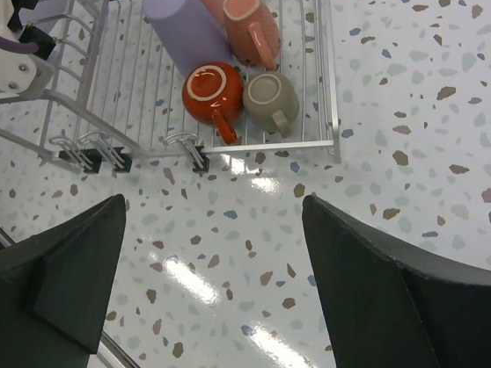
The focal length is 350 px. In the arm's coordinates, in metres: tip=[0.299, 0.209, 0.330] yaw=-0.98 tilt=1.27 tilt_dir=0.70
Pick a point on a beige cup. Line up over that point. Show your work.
Beige cup: pixel (271, 100)
Where the gripper would land: (297, 264)
Offset right in the image ≈ -0.005 m
Offset up in the image ≈ 0.173 m
Image right, in the arm's axes = (cos(yaw), sin(yaw)) = (cos(-0.98), sin(-0.98)) = (0.557, -0.830)
Image up, in the arm's axes = (-sin(yaw), cos(yaw)) = (0.830, 0.557)
Move = offset right * image right + offset up * image up = -0.005 * (0.557, -0.830) + 0.173 * (0.830, 0.557) = (0.141, 0.101) m
New position = tip + move = (0.299, 0.209) + (0.141, 0.101) = (0.440, 0.310) m
Length of the move = sqrt(0.141^2 + 0.101^2) = 0.173 m
Already lined up (within 0.02 m)? 0.173 >= 0.02, so no
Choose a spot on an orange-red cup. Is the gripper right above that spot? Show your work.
Orange-red cup: pixel (212, 90)
Where the gripper would land: (297, 264)
Offset right in the image ≈ -0.074 m
Offset up in the image ≈ 0.197 m
Image right, in the arm's axes = (cos(yaw), sin(yaw)) = (cos(-0.98), sin(-0.98)) = (0.557, -0.830)
Image up, in the arm's axes = (-sin(yaw), cos(yaw)) = (0.830, 0.557)
Move = offset right * image right + offset up * image up = -0.074 * (0.557, -0.830) + 0.197 * (0.830, 0.557) = (0.122, 0.171) m
New position = tip + move = (0.299, 0.209) + (0.122, 0.171) = (0.421, 0.380) m
Length of the move = sqrt(0.122^2 + 0.171^2) = 0.210 m
Lined up (within 0.02 m)? 0.210 >= 0.02, so no
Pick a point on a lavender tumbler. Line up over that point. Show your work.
Lavender tumbler: pixel (193, 38)
Where the gripper would land: (297, 264)
Offset right in the image ≈ -0.090 m
Offset up in the image ≈ 0.258 m
Image right, in the arm's axes = (cos(yaw), sin(yaw)) = (cos(-0.98), sin(-0.98)) = (0.557, -0.830)
Image up, in the arm's axes = (-sin(yaw), cos(yaw)) = (0.830, 0.557)
Move = offset right * image right + offset up * image up = -0.090 * (0.557, -0.830) + 0.258 * (0.830, 0.557) = (0.164, 0.218) m
New position = tip + move = (0.299, 0.209) + (0.164, 0.218) = (0.463, 0.427) m
Length of the move = sqrt(0.164^2 + 0.218^2) = 0.273 m
Already lined up (within 0.02 m)? 0.273 >= 0.02, so no
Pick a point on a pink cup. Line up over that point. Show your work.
Pink cup: pixel (253, 34)
Where the gripper would land: (297, 264)
Offset right in the image ≈ -0.016 m
Offset up in the image ≈ 0.254 m
Image right, in the arm's axes = (cos(yaw), sin(yaw)) = (cos(-0.98), sin(-0.98)) = (0.557, -0.830)
Image up, in the arm's axes = (-sin(yaw), cos(yaw)) = (0.830, 0.557)
Move = offset right * image right + offset up * image up = -0.016 * (0.557, -0.830) + 0.254 * (0.830, 0.557) = (0.202, 0.155) m
New position = tip + move = (0.299, 0.209) + (0.202, 0.155) = (0.501, 0.364) m
Length of the move = sqrt(0.202^2 + 0.155^2) = 0.255 m
Already lined up (within 0.02 m)? 0.255 >= 0.02, so no
